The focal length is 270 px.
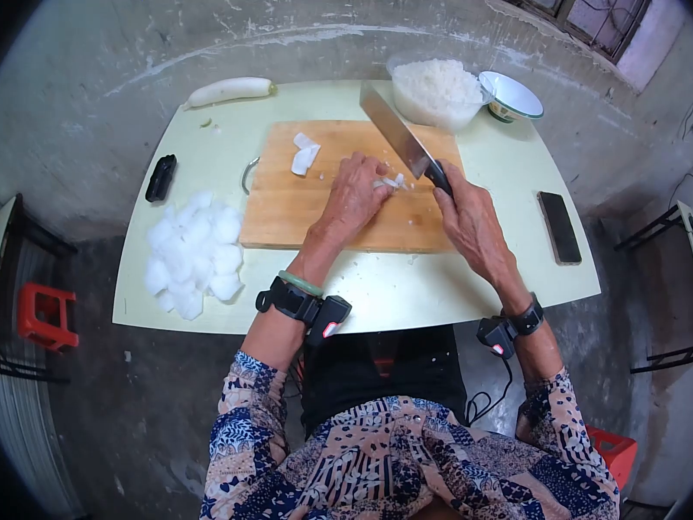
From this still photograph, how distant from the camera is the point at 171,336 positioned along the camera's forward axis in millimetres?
992

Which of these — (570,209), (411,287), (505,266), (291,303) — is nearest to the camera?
(505,266)

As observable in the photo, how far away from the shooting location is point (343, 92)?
53.6 centimetres

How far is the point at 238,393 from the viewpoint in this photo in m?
0.272

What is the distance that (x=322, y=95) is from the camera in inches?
20.95

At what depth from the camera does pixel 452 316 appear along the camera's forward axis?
0.373 m

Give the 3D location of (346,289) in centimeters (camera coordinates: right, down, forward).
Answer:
(0.0, 4.2, 38.4)

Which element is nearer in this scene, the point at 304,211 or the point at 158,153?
the point at 304,211

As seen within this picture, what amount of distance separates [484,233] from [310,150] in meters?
0.322

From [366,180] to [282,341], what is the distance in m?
0.234

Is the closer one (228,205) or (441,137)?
(228,205)

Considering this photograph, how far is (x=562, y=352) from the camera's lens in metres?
1.043

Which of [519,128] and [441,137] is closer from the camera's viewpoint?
[441,137]

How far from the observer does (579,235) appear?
416 mm

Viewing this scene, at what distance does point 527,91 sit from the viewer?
18.68 inches

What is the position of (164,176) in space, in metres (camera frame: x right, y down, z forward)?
(-0.386, -0.172, 0.445)

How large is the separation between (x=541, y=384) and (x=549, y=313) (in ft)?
4.090

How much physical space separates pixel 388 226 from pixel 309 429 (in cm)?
42.1

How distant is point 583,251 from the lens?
1.327ft

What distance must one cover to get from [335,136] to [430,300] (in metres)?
0.334

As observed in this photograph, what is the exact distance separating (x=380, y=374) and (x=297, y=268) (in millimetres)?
383

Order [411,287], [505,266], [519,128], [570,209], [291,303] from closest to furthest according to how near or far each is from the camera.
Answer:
[505,266]
[291,303]
[411,287]
[570,209]
[519,128]

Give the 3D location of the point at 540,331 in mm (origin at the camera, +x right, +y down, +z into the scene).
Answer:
(257, 98, 277)
